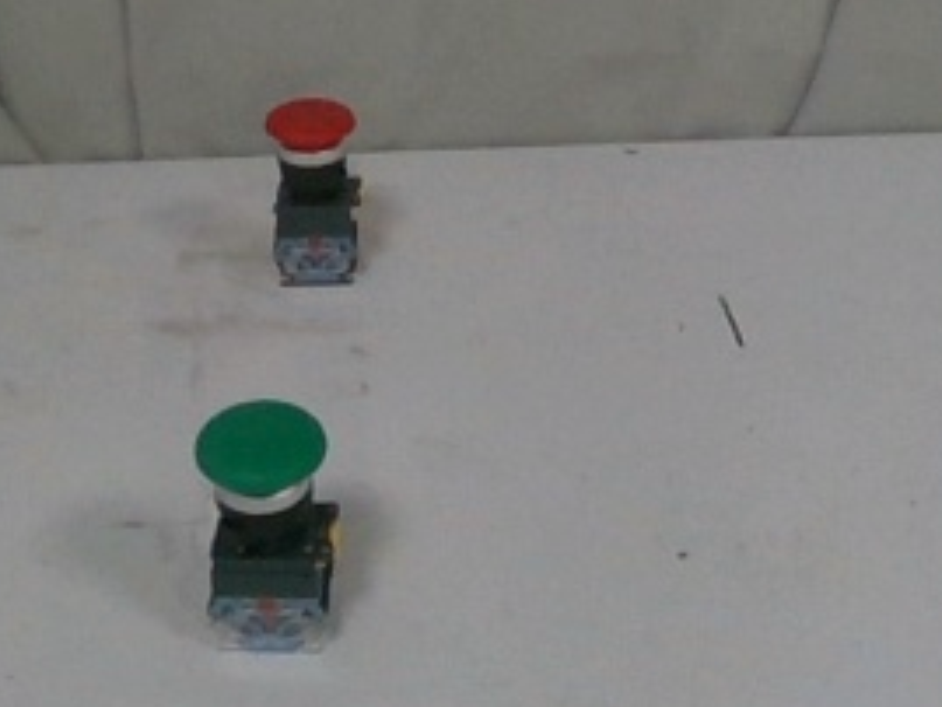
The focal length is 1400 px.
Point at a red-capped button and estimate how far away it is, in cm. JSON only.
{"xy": [302, 124], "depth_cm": 58.0}
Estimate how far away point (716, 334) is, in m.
0.571
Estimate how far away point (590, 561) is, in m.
0.461
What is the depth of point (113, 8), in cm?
65.3
